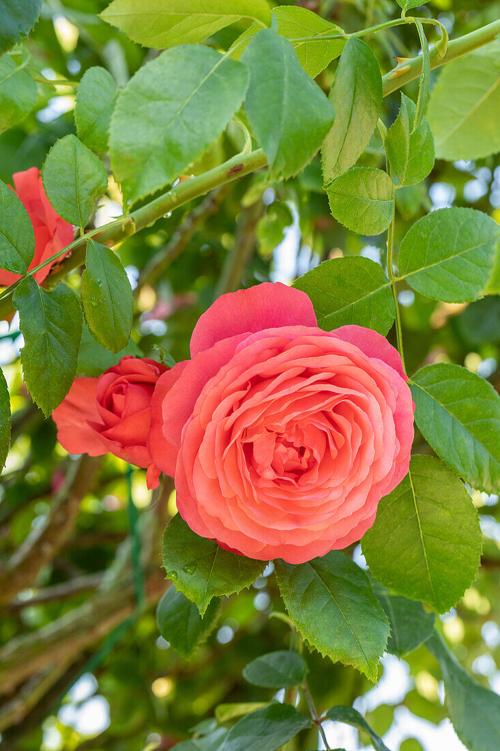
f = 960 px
Point (300, 504) sits 33.1 cm from the camera.
From the lens, the green leaf near (425, 537) is about 37.2 cm away.
The straight-line distance between the rose petal near (252, 314) and point (479, 100) is 25.0 cm.
The camera's distance to the green stem near (393, 277) comes out to 38.4 cm.
The distance from the camera to point (479, 100) is 52.5 cm.
The coral pink rose bloom near (282, 426) has a depth from the camera of 33.2 cm.
